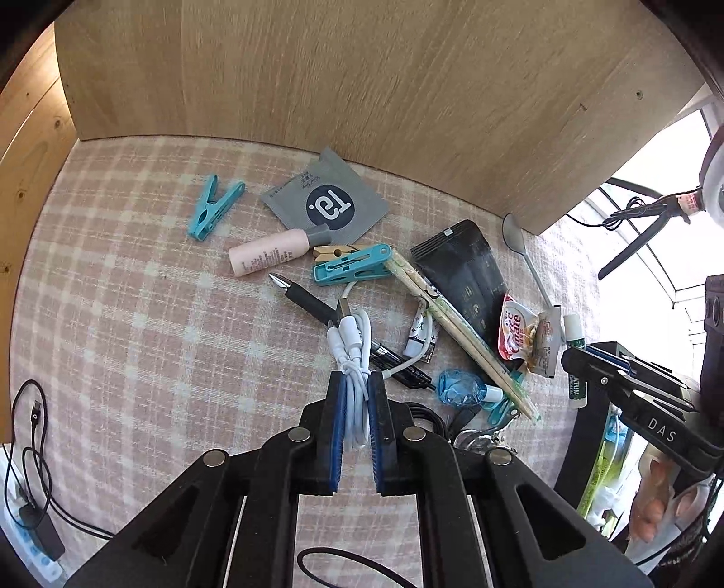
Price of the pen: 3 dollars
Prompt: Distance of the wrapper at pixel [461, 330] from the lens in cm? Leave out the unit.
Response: 19.9

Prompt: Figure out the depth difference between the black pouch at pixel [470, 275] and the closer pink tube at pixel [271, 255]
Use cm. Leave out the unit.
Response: 3.0

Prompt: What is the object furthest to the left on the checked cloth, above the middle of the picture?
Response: A blue clothespin

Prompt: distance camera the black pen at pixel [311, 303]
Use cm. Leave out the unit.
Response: 19.1

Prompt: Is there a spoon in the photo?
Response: Yes, there is.

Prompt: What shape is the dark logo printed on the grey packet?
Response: A circle

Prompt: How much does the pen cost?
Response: 3 dollars

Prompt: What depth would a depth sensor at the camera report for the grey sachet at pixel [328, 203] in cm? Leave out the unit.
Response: 21.9

